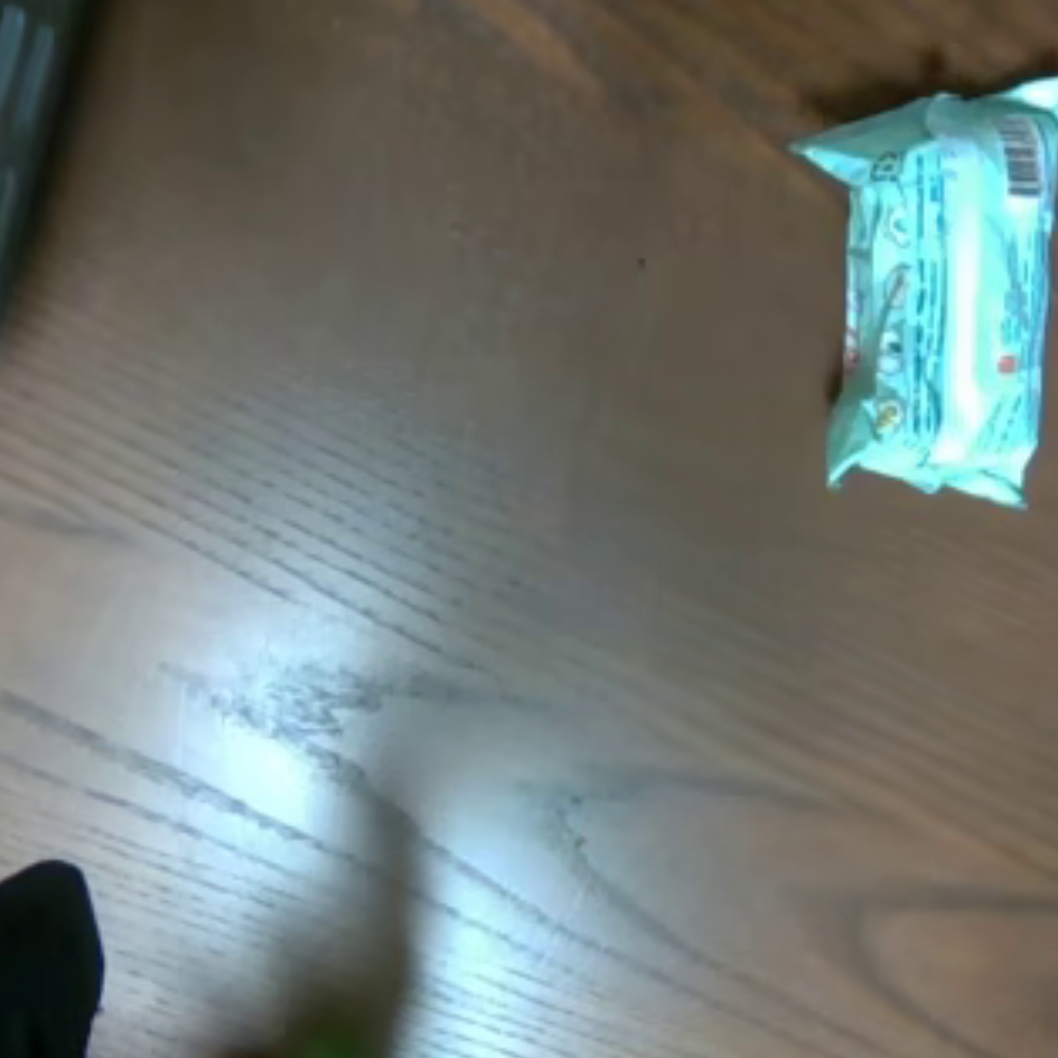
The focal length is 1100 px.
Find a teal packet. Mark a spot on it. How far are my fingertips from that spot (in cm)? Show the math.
Where the fingertips would meet: at (606, 929), depth ≈ 9.5 cm
Teal packet: at (948, 166), depth ≈ 29.9 cm
Ahead = object depth - fingertip depth = 29.9 - 9.5 = 20.4 cm
Right of the fingertips ≈ 9.2 cm
Down from the fingertips ≈ -13.8 cm
Distance = √(ahead² + right² + down²) = √(20.4² + 9.2² + (-13.8)²) = 26.3 cm
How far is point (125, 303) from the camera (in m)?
0.324
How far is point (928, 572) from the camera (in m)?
0.363
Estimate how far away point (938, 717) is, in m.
0.375
